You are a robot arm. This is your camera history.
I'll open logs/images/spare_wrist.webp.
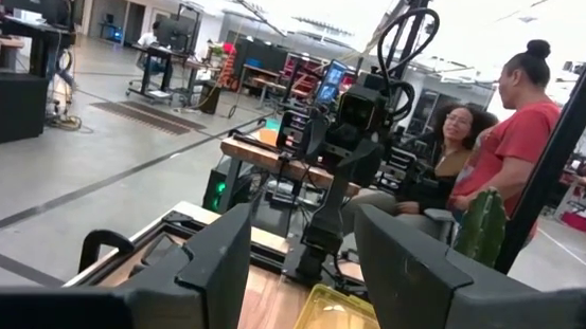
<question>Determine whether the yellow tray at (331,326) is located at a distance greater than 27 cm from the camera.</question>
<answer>yes</answer>
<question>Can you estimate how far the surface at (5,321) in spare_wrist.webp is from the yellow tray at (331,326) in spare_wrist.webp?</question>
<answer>roughly 71.2 cm</answer>
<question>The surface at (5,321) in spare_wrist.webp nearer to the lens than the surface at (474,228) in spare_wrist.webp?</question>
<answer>yes</answer>
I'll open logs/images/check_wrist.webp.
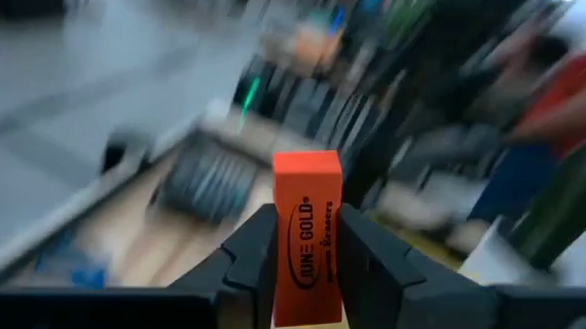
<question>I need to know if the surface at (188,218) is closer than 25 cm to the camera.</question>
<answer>no</answer>
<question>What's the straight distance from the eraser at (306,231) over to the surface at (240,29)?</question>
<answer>Roughly 507.5 cm.</answer>
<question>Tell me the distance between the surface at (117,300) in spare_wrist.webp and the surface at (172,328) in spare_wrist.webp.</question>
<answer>Estimated: 1.1 cm.</answer>
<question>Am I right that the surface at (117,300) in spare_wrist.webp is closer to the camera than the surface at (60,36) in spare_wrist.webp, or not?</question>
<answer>yes</answer>
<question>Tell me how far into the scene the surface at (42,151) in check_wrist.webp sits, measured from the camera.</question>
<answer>Around 179.6 cm.</answer>
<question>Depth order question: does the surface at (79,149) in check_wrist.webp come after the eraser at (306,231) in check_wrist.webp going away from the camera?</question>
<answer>yes</answer>
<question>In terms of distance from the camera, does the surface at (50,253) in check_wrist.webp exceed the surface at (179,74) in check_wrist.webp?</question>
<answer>no</answer>
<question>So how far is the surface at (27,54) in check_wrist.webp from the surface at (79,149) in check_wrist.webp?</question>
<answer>The distance is about 129.5 cm.</answer>
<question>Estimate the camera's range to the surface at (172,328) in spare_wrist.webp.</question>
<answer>The depth is 4.3 cm.</answer>
